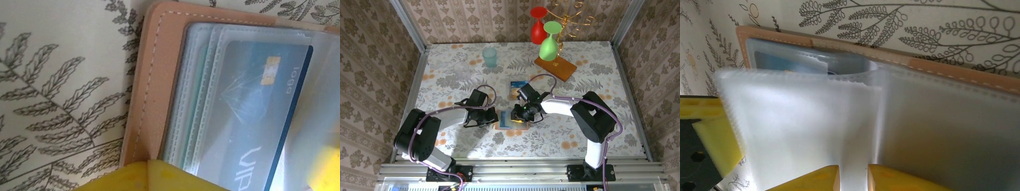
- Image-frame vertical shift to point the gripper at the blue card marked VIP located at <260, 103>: up
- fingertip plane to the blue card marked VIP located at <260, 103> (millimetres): 29
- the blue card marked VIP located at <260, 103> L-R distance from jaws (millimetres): right by 48
